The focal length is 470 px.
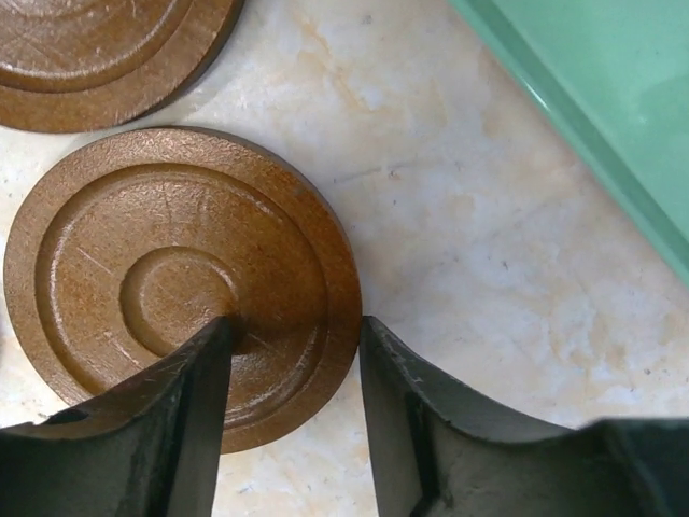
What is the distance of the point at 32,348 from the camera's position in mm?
143

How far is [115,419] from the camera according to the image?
0.221ft

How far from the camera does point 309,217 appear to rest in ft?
0.438

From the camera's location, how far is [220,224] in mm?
134

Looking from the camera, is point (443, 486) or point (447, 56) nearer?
point (443, 486)

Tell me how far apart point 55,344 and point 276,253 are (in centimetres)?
7.9

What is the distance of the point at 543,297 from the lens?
0.505 ft

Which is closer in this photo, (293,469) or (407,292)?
(407,292)

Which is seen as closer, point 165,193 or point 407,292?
point 165,193

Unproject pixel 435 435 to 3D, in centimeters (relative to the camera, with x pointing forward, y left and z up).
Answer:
(6.7, -1.3, -2.5)

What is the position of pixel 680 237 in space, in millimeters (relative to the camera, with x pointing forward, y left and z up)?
(143, -98, 6)

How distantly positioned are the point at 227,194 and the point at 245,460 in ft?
0.339

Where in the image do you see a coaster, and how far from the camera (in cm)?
[121,217], 13.2 cm

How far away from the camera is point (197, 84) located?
0.414 feet

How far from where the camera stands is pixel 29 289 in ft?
0.447

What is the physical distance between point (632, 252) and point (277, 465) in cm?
14.2

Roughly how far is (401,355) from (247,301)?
56 millimetres

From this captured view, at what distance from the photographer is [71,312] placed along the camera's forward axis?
0.142 meters
